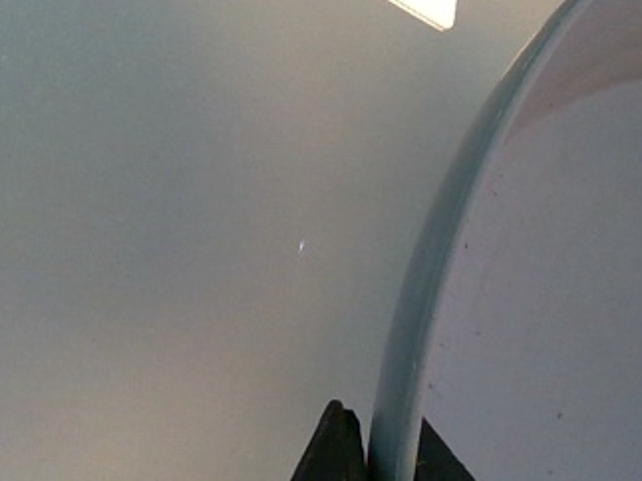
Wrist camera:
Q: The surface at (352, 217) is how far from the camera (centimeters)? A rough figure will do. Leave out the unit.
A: 46
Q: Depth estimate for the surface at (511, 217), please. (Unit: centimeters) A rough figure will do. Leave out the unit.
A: 12
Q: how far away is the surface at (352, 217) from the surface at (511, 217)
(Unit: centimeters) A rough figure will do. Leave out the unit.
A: 34
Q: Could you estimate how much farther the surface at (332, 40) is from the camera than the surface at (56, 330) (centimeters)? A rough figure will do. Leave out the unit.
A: 14
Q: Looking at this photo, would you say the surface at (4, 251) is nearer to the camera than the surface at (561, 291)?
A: no
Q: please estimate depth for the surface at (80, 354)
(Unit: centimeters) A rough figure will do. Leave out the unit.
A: 35
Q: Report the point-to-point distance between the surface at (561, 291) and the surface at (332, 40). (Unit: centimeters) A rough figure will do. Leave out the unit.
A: 38
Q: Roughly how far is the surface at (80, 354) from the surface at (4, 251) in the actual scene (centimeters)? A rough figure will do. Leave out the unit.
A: 6
